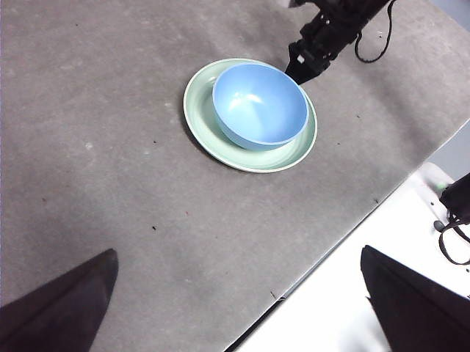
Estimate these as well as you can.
the bowl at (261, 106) horizontal side vs hand - Right
axial distance tip to the green plate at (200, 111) - 37.9cm
the green plate side relative to gripper (left/right) - Left
the bowl depth along approach from the gripper tips - 41.3cm
